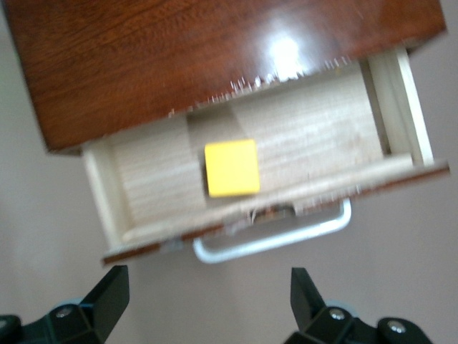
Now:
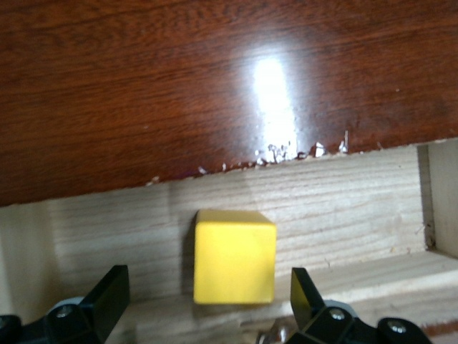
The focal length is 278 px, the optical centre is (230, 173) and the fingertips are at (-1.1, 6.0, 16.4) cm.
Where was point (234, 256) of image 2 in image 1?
[230, 163]
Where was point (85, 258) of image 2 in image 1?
[142, 189]
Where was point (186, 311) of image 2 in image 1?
[208, 210]
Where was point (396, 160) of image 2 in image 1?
[348, 90]
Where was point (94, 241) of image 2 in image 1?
[146, 177]
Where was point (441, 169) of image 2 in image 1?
[382, 91]
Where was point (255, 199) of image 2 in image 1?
[247, 134]
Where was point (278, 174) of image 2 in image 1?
[261, 114]
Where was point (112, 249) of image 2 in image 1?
[158, 181]
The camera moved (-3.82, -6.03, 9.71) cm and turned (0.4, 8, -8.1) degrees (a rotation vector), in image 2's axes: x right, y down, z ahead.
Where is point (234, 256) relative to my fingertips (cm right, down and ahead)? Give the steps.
In image 1: (230, 163)
Lens distortion: small
With the camera's turn undone = (230, 163) rotated by (-0.4, -8, 8.1) degrees = (192, 162)
Shift in y = 162 - 256 = -94 px
Pixels from centre = 162 - 173 = -11 px
Depth = (focal length * move down - pixels from centre * move ahead) / shift = (278 * (-6.03) - (-11) * 9.71) / (-94) = (-1676.34 - (-106.81)) / (-94) = -1569.53 / (-94) = 16.7 cm
Right of the camera = (x - centre x) * depth / focal length = (234 - 230) * 16.7 / 278 = 0.2 cm
Down from the camera = (y - centre y) * depth / focal length = (256 - 173) * 16.7 / 278 = 5.0 cm
From the fingertips = (right, down, depth) - fingertips = (0.2, 5.0, 16.7) - (-1.1, 6.0, 16.4) = (1.3, -1.0, 0.3) cm
Between the fingers? yes
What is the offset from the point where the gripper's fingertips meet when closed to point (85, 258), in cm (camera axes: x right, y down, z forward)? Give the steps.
In image 1: (142, 189)
Lens distortion: small
With the camera's turn undone = (142, 189) rotated by (-0.4, -8, 8.1) degrees = (95, 176)
Shift in y = 176 - 258 = -82 px
Pixels from centre = 176 - 173 = 3 px
Depth = (focal length * move down - pixels from centre * move ahead) / shift = (278 * (-6.03) - 3 * 9.71) / (-82) = (-1676.34 - 29.13) / (-82) = -1705.47 / (-82) = 20.8 cm
Right of the camera = (x - centre x) * depth / focal length = (85 - 230) * 20.8 / 278 = -10.8 cm
Down from the camera = (y - centre y) * depth / focal length = (258 - 173) * 20.8 / 278 = 6.4 cm
From the fingertips = (right, down, depth) - fingertips = (-10.8, 6.4, 20.8) - (-1.1, 6.0, 16.4) = (-9.7, 0.4, 4.4) cm
Between the fingers? no
